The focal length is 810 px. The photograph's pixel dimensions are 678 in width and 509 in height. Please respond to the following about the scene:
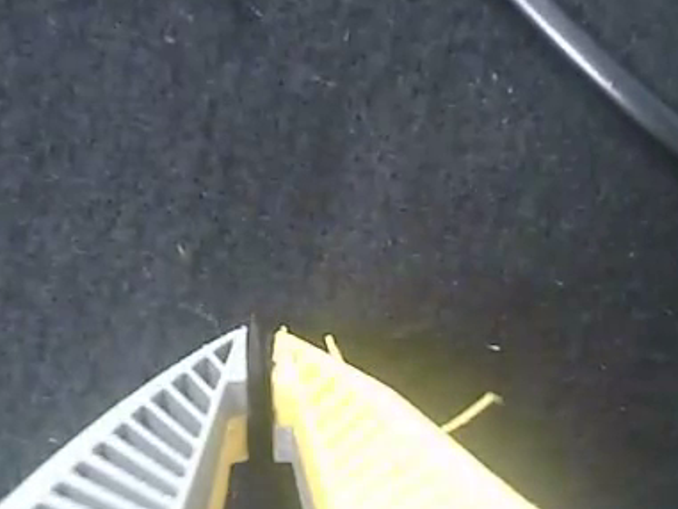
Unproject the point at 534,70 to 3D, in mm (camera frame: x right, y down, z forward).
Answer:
(29, -27, 119)

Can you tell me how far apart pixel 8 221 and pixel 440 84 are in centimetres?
6.9

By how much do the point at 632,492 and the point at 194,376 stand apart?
2.55 inches

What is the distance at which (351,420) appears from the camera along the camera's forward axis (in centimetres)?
10.0

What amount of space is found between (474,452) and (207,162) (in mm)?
59

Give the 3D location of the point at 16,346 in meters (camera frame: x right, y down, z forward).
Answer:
(-0.049, 0.014, 0.125)

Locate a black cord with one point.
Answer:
[630,109]

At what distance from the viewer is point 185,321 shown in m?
0.123

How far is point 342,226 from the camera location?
4.76 inches

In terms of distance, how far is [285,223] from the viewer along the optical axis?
0.121m

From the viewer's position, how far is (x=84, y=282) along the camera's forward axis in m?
0.124

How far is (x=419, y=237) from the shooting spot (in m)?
0.120

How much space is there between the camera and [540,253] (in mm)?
119

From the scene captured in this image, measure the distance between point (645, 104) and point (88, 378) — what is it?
9.2 centimetres

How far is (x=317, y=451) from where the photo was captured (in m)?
0.097
